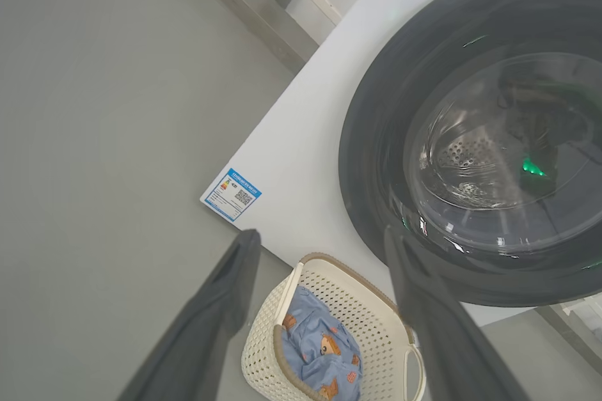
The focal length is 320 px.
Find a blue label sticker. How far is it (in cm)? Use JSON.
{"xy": [233, 194], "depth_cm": 52.3}
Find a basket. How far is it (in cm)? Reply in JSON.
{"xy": [358, 303], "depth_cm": 58.9}
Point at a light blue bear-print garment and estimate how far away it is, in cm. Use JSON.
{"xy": [321, 349], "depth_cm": 48.8}
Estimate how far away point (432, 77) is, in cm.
36.3
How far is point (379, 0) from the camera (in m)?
0.34
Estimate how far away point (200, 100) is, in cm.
72.1
